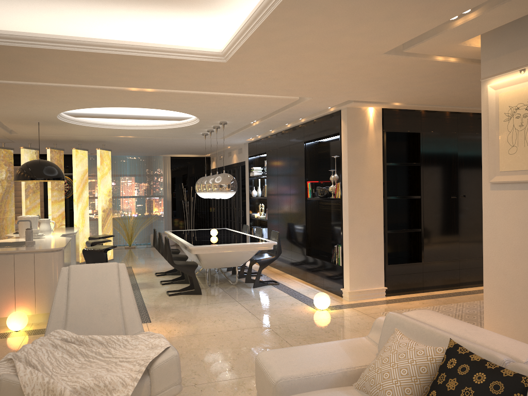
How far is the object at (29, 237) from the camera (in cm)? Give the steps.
Edges: (28, 228), (30, 246)
Real size ≈ 23.0 cm
Size in pixels = sqrt((30 - 28)^2 + (246 - 228)^2) = 18 px
Focal length ≈ 460 px
Distance from the camera = focal length * real size / size in pixels = 460 * 23.0 / 18 = 587.8 cm
